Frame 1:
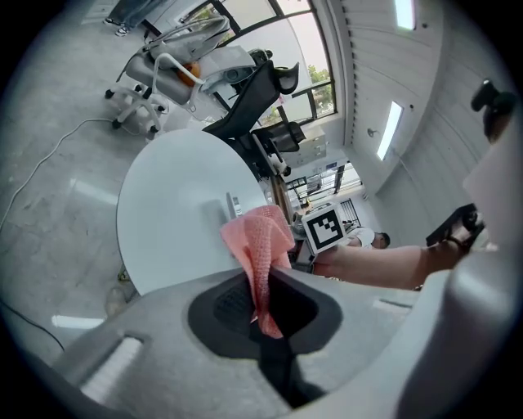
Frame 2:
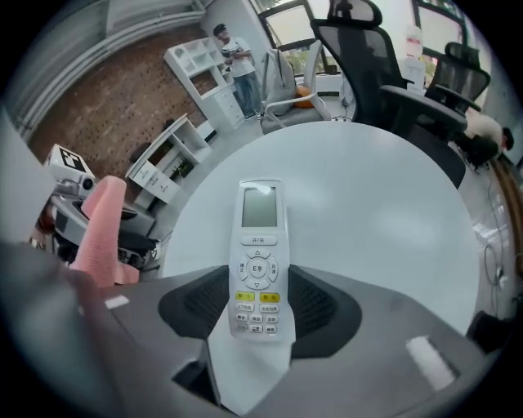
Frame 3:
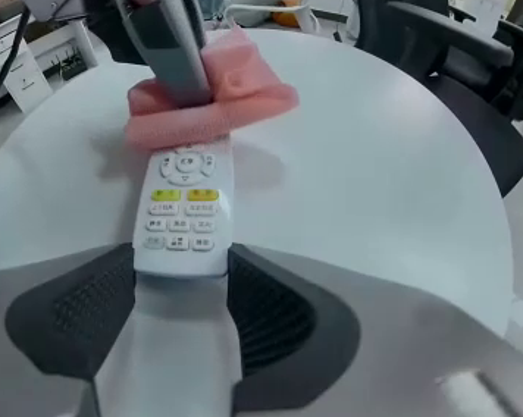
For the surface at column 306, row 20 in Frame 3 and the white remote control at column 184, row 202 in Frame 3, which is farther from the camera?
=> The surface at column 306, row 20 in Frame 3
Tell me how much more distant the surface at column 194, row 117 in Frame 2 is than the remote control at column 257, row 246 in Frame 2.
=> 170.9 cm
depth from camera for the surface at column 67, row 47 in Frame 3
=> 113.2 cm
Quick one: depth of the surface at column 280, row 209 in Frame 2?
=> 10.9 cm
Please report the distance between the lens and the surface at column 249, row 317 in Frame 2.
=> 8.5 cm
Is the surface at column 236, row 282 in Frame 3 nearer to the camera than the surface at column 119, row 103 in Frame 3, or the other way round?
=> The surface at column 236, row 282 in Frame 3
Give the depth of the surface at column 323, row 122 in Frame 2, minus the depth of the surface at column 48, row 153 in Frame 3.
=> 5.6 cm
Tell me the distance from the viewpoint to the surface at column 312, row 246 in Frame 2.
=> 11.4 cm
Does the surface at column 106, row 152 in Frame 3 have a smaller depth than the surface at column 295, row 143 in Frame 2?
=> Yes
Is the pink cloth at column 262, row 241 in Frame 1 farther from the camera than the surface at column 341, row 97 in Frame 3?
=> No
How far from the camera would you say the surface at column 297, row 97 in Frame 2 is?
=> 66.0 cm
